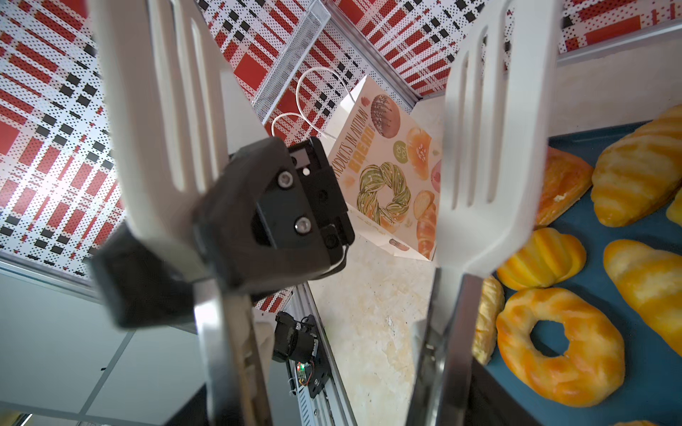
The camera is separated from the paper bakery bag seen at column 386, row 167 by 40.9 cm.
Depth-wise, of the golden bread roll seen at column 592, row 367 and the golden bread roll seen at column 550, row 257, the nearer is the golden bread roll seen at column 592, row 367.
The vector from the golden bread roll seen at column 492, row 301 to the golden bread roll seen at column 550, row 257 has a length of 8.1 cm.
